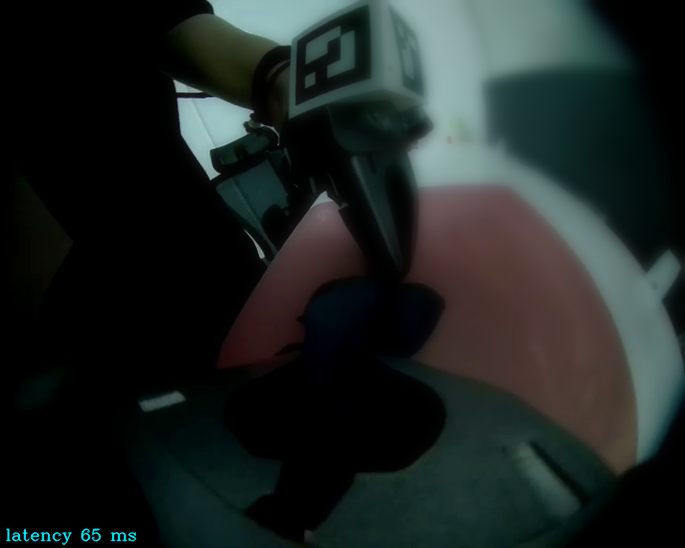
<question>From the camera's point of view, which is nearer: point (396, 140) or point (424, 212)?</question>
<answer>point (396, 140)</answer>
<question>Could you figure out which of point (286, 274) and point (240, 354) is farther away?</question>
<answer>point (286, 274)</answer>
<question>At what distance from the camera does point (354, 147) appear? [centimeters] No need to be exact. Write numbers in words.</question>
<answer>eight centimetres</answer>
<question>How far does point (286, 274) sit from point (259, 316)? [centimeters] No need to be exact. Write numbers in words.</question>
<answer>six centimetres</answer>
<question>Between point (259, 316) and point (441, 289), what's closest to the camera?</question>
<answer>point (441, 289)</answer>
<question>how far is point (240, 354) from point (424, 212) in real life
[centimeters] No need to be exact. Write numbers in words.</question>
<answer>twenty-nine centimetres</answer>
